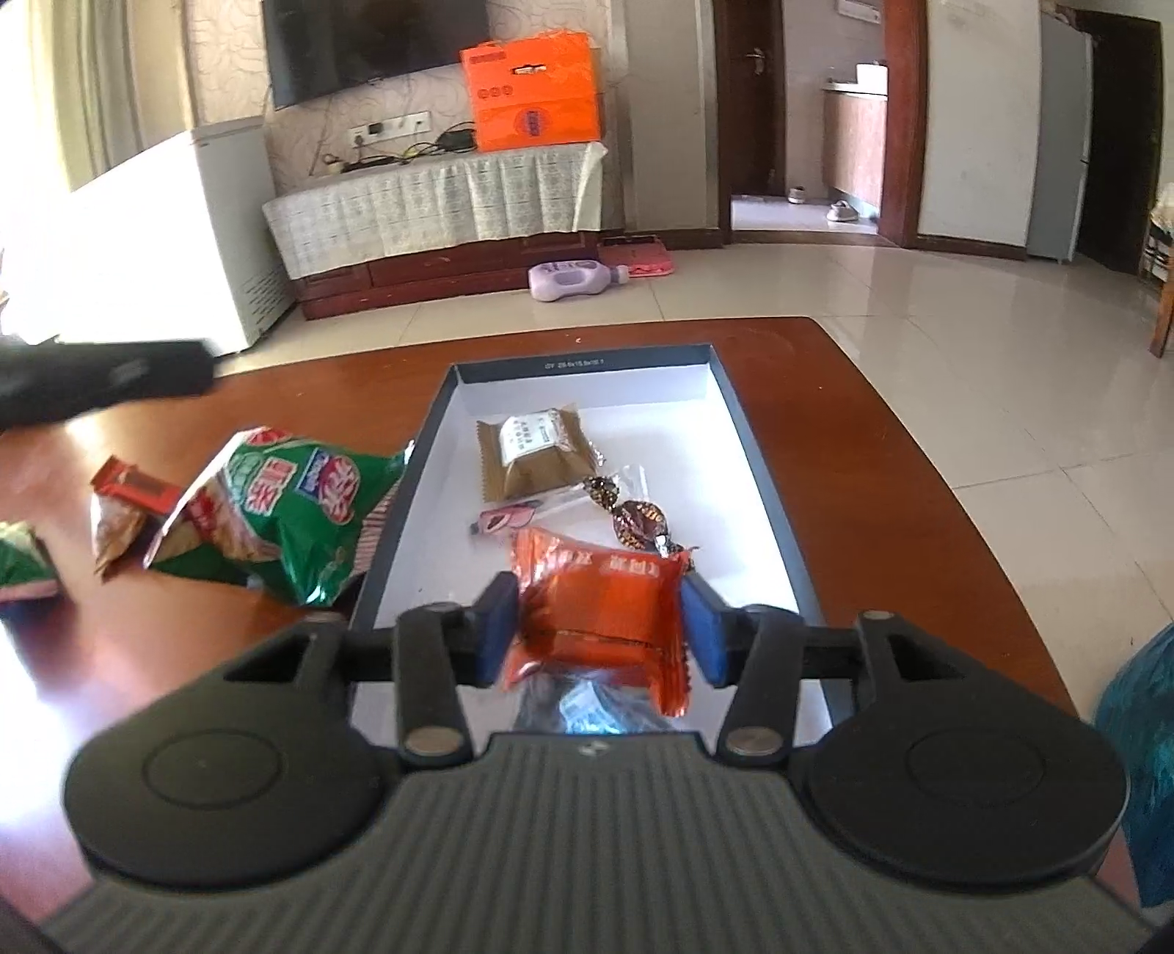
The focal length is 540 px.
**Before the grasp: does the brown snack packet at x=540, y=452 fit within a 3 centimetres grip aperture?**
No

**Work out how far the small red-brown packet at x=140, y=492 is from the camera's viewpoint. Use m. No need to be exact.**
0.27 metres

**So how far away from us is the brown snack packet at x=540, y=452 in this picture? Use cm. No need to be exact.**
27 centimetres

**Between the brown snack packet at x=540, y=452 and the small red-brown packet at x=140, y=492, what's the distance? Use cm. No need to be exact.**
28 centimetres

